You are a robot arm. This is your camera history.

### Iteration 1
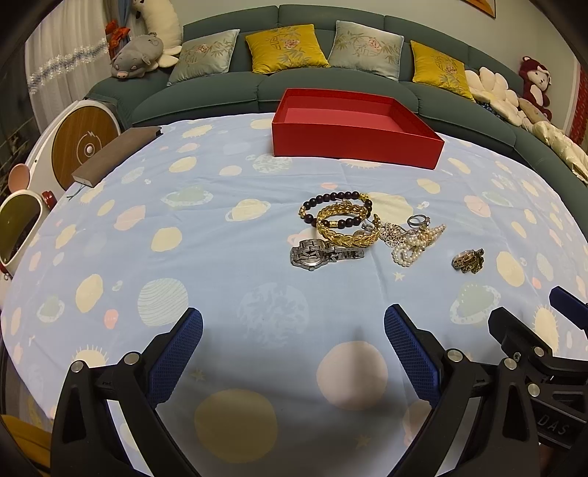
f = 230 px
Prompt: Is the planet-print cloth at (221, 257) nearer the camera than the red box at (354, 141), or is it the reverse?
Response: The planet-print cloth

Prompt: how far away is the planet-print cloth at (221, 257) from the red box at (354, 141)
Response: 21.5 cm

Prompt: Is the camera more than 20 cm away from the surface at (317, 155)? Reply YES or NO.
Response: YES


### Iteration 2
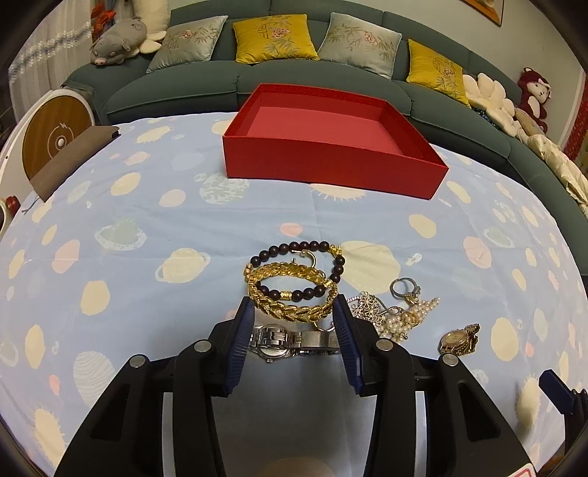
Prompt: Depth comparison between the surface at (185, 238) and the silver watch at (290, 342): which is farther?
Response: The surface at (185, 238)

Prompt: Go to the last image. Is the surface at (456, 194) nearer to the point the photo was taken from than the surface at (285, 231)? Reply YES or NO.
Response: NO

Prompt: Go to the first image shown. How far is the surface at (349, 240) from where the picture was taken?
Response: 18.4 cm

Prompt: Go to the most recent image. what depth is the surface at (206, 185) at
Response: 21.9 cm

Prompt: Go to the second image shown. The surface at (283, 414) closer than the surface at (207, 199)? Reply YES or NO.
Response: YES

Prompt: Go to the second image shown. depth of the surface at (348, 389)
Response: 11.8 cm

